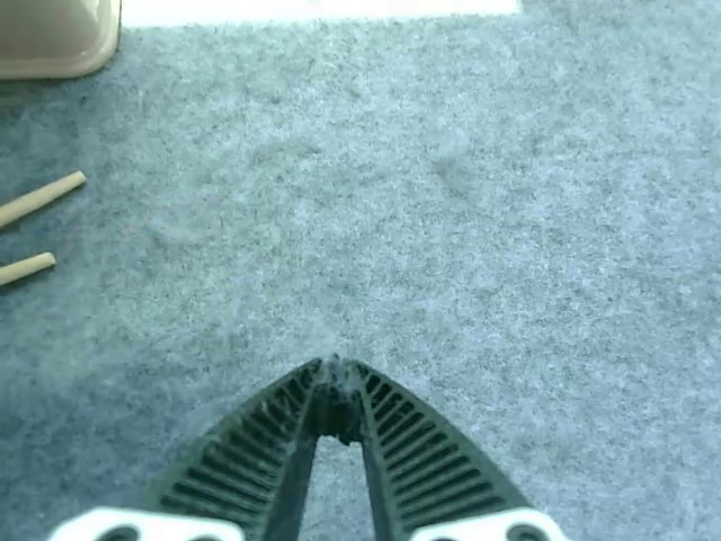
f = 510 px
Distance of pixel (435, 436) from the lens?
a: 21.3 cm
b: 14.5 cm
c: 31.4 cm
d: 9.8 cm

d

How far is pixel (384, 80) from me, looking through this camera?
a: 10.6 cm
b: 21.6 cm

b

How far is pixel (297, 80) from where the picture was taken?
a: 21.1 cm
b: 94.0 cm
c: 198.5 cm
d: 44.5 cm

a

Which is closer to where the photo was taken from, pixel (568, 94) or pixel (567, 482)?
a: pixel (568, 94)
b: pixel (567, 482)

b

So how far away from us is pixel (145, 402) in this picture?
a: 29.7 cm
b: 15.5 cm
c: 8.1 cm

b

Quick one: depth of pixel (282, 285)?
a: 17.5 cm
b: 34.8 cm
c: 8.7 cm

a

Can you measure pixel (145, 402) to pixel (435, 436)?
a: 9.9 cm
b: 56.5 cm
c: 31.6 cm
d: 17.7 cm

a

